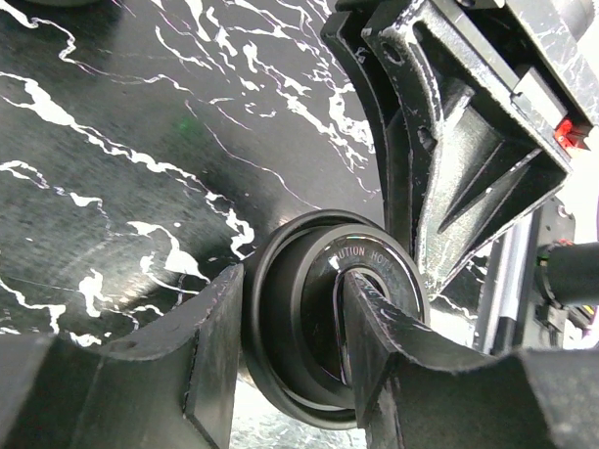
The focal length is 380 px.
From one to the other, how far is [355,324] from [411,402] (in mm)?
54

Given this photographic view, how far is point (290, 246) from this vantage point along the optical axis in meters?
0.147

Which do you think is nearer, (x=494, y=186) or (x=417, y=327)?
(x=417, y=327)

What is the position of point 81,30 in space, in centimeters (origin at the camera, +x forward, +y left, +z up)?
(22.1, 12.6, 11.2)

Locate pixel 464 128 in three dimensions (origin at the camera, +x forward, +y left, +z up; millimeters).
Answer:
(143, -62, 36)

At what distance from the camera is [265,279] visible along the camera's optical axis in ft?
0.466

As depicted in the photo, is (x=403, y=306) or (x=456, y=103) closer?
(x=456, y=103)

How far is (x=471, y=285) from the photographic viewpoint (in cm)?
34.9

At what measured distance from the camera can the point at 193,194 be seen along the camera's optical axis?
23.5cm

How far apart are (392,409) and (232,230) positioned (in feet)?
0.607

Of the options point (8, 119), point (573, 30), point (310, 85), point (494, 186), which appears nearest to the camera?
point (573, 30)

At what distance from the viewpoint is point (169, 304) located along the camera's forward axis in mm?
216

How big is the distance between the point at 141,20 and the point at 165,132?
0.246 feet

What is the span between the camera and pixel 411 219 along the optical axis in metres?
0.162

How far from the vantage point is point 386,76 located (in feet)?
0.495

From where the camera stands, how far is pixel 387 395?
0.076m

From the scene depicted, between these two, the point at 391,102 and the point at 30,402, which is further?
the point at 391,102

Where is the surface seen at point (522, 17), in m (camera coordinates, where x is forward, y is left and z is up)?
(0.106, -0.062, 0.058)

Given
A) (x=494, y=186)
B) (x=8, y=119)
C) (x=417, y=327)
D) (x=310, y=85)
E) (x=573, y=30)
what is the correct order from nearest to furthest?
(x=417, y=327)
(x=573, y=30)
(x=494, y=186)
(x=8, y=119)
(x=310, y=85)

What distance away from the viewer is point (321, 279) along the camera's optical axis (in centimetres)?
14.2

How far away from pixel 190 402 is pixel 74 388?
1.26 inches

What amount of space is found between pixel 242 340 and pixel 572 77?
140 millimetres

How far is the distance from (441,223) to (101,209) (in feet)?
0.574
